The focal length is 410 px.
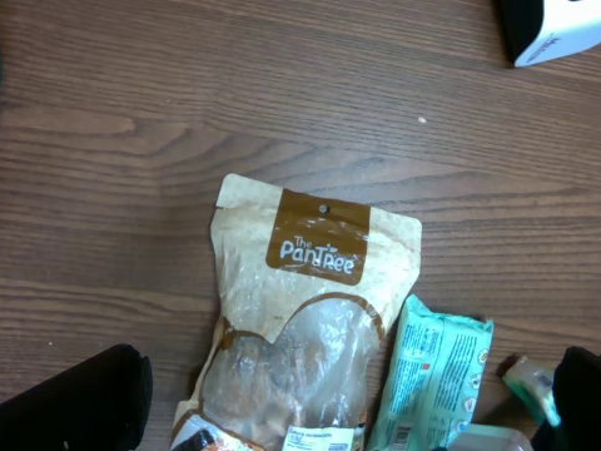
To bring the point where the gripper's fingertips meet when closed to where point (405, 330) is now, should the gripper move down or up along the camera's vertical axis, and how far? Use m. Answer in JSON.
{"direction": "down", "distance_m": 0.044}

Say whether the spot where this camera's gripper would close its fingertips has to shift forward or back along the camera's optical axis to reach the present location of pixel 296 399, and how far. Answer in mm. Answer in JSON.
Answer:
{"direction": "forward", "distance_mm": 185}

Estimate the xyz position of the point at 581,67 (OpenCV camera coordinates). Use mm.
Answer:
(246, -139, 332)

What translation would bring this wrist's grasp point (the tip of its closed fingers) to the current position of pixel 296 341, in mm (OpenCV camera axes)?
(-11, 46, 186)

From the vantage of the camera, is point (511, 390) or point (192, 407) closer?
point (192, 407)

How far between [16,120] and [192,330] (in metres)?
0.189

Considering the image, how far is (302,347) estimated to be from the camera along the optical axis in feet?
0.926

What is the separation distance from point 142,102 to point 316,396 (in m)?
0.244

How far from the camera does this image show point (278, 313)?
0.278 meters

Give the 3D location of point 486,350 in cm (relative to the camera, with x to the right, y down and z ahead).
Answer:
(14.3, 9.6, 29.9)

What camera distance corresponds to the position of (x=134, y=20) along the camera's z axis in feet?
1.001

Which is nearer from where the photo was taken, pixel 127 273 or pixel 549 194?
pixel 127 273

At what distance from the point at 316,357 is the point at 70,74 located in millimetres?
264

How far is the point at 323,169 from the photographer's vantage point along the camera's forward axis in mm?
315

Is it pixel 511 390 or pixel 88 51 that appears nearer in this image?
pixel 88 51

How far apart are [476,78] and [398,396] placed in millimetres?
261

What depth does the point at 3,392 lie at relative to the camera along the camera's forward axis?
0.300 meters

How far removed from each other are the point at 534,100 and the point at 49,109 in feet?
1.233

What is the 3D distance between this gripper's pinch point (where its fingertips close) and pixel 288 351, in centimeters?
19.3

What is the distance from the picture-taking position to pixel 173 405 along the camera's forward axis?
12.12 inches

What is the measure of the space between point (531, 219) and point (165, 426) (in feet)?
1.092

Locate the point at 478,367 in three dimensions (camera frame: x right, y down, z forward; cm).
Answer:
(13.6, 10.8, 29.7)

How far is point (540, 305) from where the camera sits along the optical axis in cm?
32.9

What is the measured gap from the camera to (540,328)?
12.98 inches

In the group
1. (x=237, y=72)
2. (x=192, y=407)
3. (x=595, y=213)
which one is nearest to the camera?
(x=192, y=407)

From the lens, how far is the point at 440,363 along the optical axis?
298 mm

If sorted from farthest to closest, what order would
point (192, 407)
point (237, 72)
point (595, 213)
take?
point (595, 213), point (237, 72), point (192, 407)
